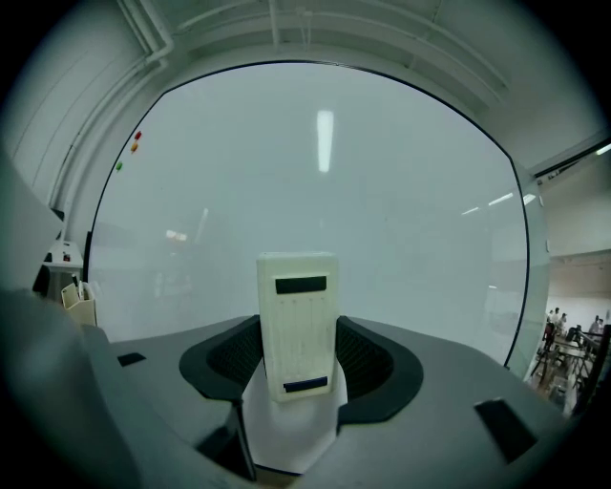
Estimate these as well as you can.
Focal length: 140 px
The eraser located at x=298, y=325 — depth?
3.2 inches
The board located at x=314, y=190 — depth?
6.3 inches
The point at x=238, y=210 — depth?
6.1 inches
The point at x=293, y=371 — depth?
3.1 inches
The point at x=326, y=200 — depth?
6.3 inches
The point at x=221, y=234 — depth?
6.0 inches
